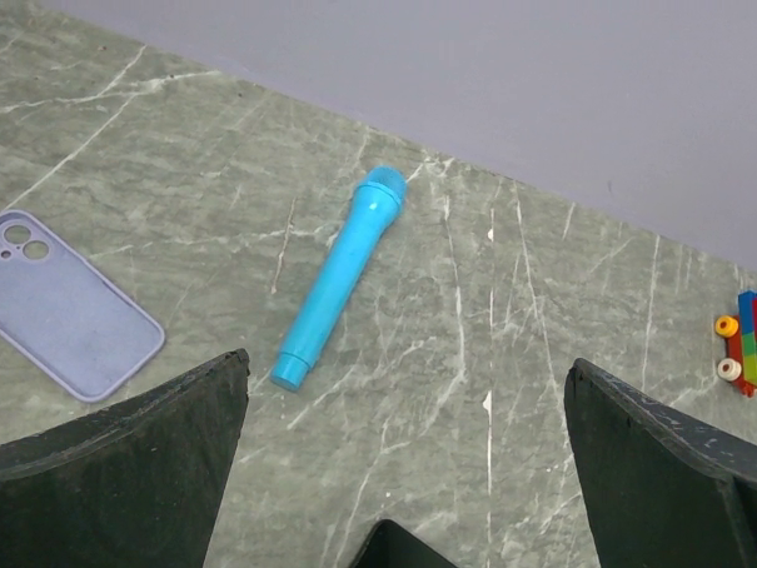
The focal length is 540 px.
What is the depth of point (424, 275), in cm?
55.7
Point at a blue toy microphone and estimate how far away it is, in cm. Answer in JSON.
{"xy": [379, 190], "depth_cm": 51.5}
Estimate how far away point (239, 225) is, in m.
0.487
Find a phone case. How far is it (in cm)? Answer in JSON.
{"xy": [25, 284], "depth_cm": 39.5}
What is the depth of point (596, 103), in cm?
56.2
